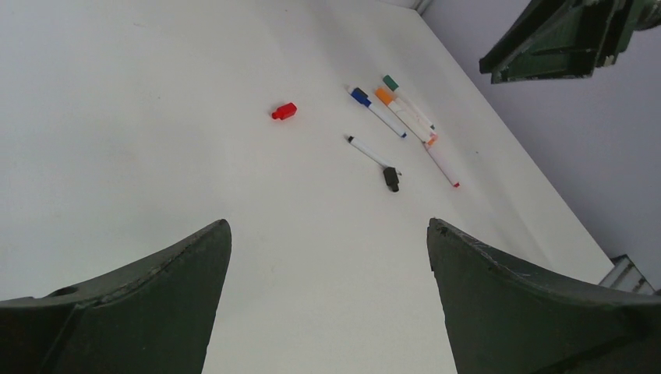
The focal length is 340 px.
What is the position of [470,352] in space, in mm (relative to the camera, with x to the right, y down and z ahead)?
(44, 52, 105)

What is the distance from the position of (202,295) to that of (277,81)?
37.4 centimetres

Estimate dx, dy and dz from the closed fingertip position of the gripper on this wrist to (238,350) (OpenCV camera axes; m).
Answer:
(-0.070, 0.106, 0.106)

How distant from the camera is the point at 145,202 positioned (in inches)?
11.08

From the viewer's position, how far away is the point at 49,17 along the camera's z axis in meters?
0.336

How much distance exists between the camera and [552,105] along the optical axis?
682 millimetres

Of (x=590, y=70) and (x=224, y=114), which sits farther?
(x=224, y=114)

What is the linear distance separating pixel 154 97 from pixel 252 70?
0.133 meters

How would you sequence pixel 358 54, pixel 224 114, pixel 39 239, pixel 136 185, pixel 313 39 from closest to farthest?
pixel 39 239 → pixel 136 185 → pixel 224 114 → pixel 313 39 → pixel 358 54

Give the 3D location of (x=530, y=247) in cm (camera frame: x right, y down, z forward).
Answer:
(30.4, 9.0, 50.9)

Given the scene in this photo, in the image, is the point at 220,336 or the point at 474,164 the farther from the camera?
the point at 474,164

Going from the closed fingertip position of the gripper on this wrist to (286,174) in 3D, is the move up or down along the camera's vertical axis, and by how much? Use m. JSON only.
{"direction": "up", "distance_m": 0.032}

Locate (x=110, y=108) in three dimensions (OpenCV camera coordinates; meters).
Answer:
(-0.209, -0.075, 0.313)

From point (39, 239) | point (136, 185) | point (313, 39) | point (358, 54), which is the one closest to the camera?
point (39, 239)

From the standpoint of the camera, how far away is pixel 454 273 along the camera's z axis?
116 mm

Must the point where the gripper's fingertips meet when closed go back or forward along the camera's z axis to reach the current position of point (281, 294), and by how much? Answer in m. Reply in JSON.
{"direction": "forward", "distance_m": 0.144}

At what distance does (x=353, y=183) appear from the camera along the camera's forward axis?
0.406m

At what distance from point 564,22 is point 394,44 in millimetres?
426

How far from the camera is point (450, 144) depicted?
55.9 cm

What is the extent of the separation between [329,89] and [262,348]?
0.353 metres

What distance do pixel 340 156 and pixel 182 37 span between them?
24.1 centimetres

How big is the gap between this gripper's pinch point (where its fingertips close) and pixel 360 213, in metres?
0.238

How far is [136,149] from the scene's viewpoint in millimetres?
303

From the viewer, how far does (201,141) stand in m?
0.340

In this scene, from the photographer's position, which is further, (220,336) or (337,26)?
(337,26)

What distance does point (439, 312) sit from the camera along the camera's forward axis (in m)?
0.362

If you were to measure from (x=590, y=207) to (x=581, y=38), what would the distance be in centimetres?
51.5
